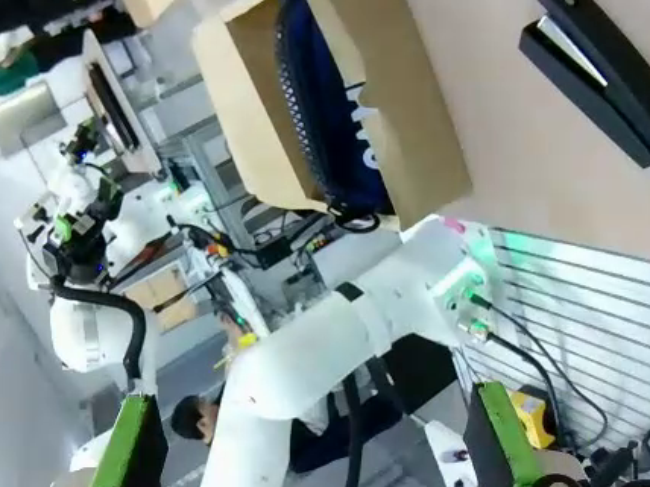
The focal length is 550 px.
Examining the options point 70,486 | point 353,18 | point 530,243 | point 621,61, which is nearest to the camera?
point 70,486

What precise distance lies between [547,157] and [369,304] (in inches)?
13.40

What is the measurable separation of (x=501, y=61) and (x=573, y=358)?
0.48 metres

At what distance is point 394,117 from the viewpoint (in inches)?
17.61

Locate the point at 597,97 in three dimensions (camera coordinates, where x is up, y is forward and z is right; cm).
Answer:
(8.9, 30.3, 16.7)

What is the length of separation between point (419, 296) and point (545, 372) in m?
0.23

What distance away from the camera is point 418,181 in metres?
0.46

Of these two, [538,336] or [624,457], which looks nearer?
[624,457]

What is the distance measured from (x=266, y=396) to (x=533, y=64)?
0.43 meters

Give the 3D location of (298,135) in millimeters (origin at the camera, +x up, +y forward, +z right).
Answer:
(108, 547, -26)

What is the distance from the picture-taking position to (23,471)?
3.09m

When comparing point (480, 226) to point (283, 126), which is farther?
point (480, 226)

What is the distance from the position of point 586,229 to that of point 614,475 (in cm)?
30.4

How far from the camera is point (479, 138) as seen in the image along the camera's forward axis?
456mm

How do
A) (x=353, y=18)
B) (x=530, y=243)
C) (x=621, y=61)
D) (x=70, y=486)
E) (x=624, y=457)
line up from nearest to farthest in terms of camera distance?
(x=70, y=486) → (x=621, y=61) → (x=353, y=18) → (x=624, y=457) → (x=530, y=243)

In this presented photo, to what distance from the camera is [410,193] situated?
0.46 m

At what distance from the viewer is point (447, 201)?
481 mm

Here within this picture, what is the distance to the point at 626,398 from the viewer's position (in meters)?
0.64

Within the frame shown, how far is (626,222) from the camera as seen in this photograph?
362mm

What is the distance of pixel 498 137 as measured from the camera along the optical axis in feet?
1.42

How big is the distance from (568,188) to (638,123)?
111mm

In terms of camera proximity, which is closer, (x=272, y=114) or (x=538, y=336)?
(x=272, y=114)

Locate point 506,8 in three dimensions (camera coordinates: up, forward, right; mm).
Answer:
(167, 356, 131)
